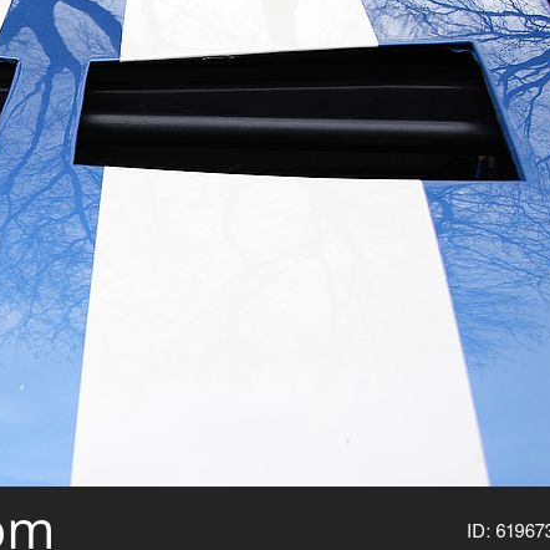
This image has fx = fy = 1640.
The distance from pixel (93,222) to the hood scoop located at (299,116) is 30 cm.
Along the camera's viewing axis, the hood scoop located at (299,116) is 166 cm out.
The range from the camera to pixel (331,229) is 146 cm.
A straight line from pixel (331,229) to pixel (360,284) would be 7 cm long.
From the lens, pixel (215,203) is about 150 cm away.
The camera sees pixel (93,222) at a depth of 149 cm.
